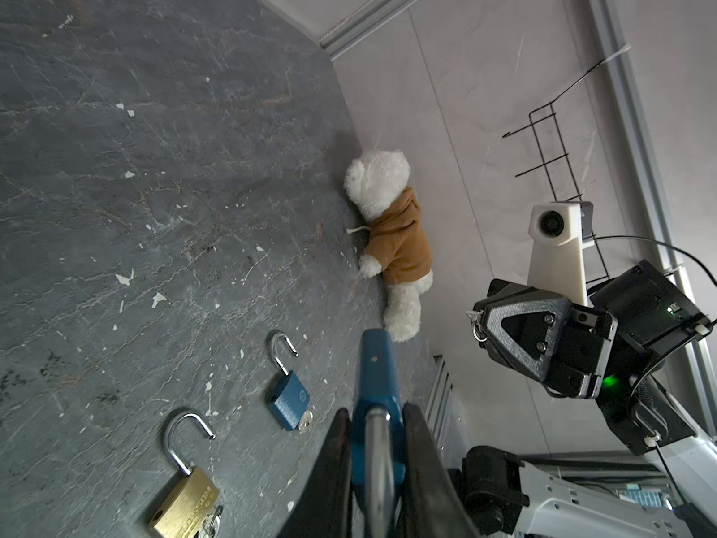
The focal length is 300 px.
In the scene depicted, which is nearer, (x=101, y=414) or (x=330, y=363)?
(x=101, y=414)

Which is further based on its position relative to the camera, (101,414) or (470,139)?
(470,139)

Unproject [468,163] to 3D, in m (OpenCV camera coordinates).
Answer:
(0.239, -0.212, 0.622)

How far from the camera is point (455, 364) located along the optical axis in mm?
746

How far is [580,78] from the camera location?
502 millimetres

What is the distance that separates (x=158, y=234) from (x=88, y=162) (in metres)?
0.059

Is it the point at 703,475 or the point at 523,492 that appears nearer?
the point at 703,475

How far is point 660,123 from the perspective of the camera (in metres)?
0.470

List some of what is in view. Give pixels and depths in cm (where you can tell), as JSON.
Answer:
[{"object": "key ring", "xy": [476, 330]}, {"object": "blue padlock", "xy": [374, 372], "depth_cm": 9.0}]

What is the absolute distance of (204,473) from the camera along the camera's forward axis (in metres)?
0.222

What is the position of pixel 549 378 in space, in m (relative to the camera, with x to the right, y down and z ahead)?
(0.150, 0.079, 0.229)

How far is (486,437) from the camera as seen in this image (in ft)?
2.500

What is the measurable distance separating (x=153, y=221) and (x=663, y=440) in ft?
1.611

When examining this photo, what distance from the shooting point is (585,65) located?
49.8 cm

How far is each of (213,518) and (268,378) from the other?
0.098 m

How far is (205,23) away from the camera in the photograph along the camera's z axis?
34.1 cm

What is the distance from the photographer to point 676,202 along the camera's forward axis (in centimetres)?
48.7

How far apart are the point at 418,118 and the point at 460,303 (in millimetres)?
406
